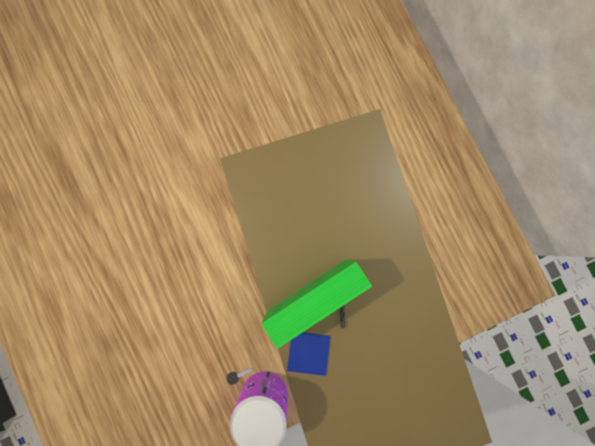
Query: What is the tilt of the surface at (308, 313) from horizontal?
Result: About 0°
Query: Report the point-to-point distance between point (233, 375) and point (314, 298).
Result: About 8 inches
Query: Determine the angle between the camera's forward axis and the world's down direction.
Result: About 4°
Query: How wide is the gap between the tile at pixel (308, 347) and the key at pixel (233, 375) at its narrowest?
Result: About 2 inches
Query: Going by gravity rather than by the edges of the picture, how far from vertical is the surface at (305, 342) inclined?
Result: About 90°
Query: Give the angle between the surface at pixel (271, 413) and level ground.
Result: About 0°
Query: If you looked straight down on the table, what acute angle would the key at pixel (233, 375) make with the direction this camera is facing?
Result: About 67°
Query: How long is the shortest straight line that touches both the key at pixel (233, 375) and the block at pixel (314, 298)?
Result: About 3 inches
